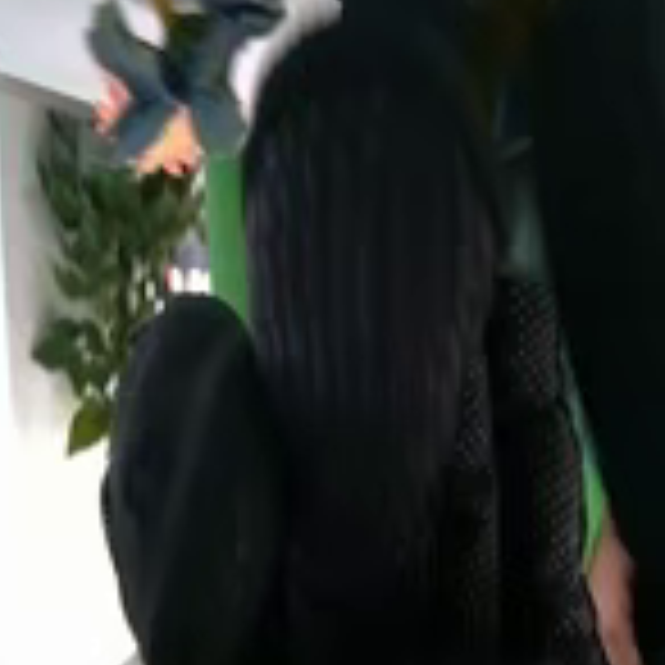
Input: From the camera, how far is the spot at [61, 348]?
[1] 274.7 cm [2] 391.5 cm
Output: [1]
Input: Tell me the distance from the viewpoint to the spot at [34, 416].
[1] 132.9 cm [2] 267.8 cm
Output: [2]
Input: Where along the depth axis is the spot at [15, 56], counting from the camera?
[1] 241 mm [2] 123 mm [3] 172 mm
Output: [3]
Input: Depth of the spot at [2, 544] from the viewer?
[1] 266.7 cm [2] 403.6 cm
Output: [1]
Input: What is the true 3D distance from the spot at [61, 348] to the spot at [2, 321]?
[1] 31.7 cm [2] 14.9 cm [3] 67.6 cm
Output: [1]
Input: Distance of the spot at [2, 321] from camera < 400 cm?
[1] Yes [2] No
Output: [1]
